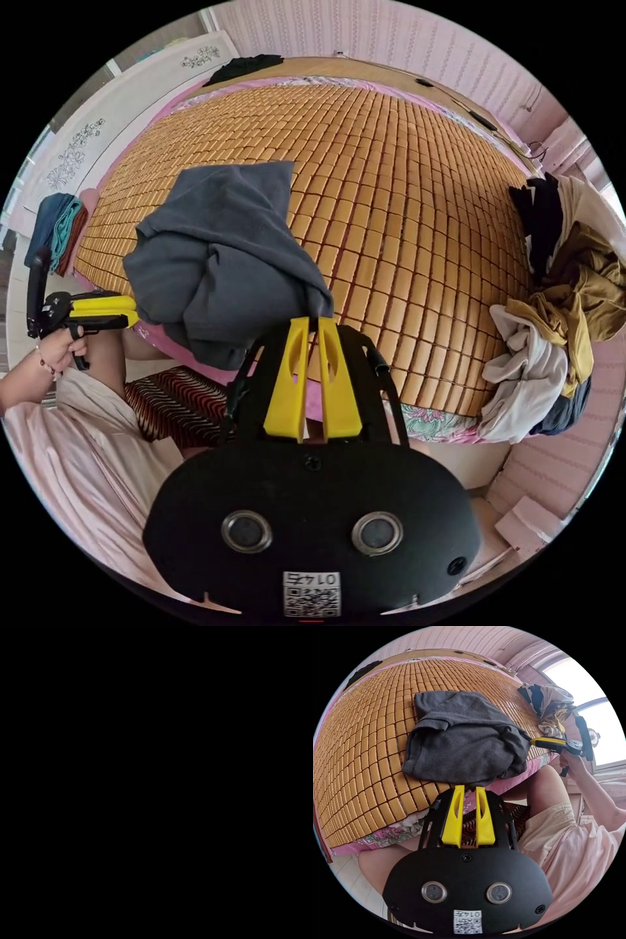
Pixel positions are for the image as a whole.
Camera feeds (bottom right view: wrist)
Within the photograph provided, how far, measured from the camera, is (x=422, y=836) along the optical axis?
6.2 cm

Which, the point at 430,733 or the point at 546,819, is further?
the point at 546,819

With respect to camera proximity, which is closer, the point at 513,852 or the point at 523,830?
the point at 513,852

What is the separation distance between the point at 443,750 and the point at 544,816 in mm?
313

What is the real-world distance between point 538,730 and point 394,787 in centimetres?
65.8

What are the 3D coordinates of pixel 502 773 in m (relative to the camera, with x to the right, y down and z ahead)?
(0.081, -0.031, 0.220)

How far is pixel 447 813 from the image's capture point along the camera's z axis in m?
0.080

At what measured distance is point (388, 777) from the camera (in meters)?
0.129

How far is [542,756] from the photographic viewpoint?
34.6 cm

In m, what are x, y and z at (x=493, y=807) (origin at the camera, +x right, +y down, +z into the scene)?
(0.023, 0.021, 0.089)

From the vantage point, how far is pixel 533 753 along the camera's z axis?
301 mm

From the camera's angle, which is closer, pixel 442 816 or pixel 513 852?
pixel 513 852

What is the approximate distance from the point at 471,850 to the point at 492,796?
64 millimetres

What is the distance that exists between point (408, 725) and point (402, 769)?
0.100 meters

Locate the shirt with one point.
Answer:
(459, 737)

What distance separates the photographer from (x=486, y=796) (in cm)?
10.1

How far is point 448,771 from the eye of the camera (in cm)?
16.9

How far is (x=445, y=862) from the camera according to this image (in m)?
0.042
